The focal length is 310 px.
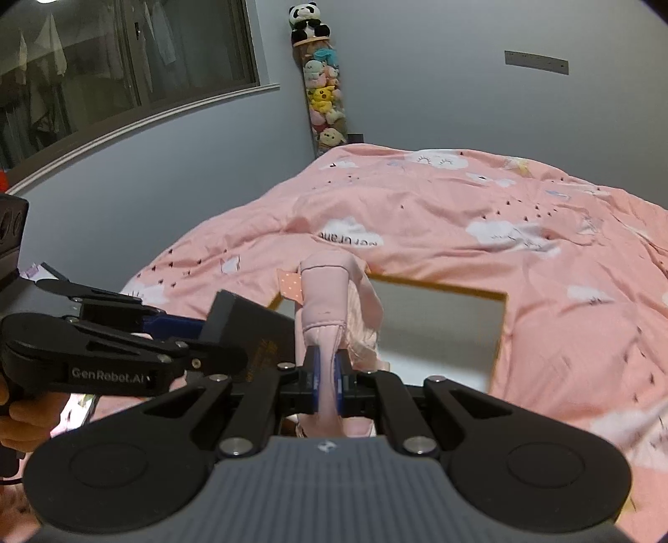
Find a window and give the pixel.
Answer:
[117,63]

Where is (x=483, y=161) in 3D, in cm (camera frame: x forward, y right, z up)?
(104.3, 60.0, 46.6)

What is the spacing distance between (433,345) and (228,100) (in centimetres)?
180.1

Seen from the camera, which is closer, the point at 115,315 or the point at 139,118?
the point at 115,315

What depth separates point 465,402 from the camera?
0.254 feet

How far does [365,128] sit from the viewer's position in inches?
85.10

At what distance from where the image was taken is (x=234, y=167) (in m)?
1.755

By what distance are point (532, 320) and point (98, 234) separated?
5.200 feet

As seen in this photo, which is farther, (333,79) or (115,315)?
(333,79)

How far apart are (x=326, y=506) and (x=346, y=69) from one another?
2.474 metres

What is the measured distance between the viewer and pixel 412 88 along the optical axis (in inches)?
70.74

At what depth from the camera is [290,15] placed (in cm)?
169.6

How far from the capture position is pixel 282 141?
2.041 m

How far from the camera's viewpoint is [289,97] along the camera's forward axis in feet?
6.483

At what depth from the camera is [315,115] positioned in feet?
6.942

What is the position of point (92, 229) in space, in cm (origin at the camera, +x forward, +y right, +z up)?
(111.1, -107.6, 23.3)

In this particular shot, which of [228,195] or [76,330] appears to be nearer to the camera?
[76,330]

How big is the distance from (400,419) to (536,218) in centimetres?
77.3
